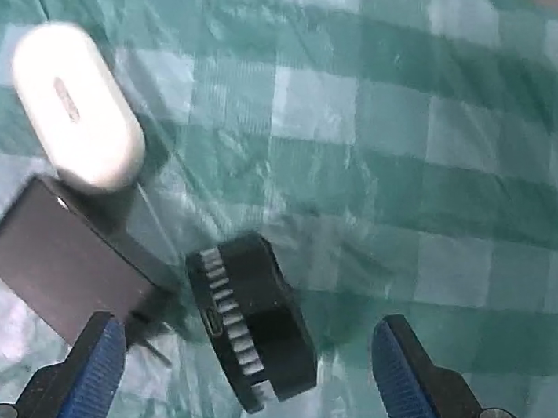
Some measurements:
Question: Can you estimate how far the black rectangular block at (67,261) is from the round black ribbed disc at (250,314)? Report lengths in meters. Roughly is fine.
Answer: 0.06 meters

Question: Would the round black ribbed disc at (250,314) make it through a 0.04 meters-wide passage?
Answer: Yes

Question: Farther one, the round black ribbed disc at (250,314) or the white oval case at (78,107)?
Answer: The white oval case

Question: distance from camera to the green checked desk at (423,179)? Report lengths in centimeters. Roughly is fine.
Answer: 20 centimeters

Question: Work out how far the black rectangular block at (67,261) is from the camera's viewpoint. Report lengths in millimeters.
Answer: 153 millimeters

